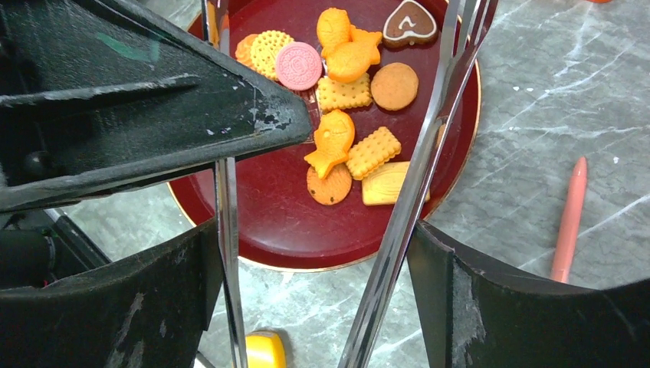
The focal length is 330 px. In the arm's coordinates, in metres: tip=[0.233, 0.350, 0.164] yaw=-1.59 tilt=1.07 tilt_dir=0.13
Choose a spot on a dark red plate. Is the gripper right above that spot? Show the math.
Dark red plate: pixel (301, 235)
Spot straight below the gripper: (368, 233)
Error right in the image: about -0.061 m
Error up in the image: about -0.001 m
Image right, in the arm's axes = (cos(yaw), sin(yaw)) = (cos(-1.59), sin(-1.59)) = (-0.019, -1.000)
Image up, in the arm's axes = (-sin(yaw), cos(yaw)) = (1.000, -0.019)
Move = error right * image right + error up * image up = -0.061 * (-0.019, -1.000) + (-0.001) * (1.000, -0.019) = (0.000, 0.061) m
Target = tip + move = (0.233, 0.350) + (0.000, 0.061) = (0.233, 0.411) m
Length of the move = sqrt(0.000^2 + 0.061^2) = 0.061 m
Lined up (within 0.02 m)? 0.061 >= 0.02, so no
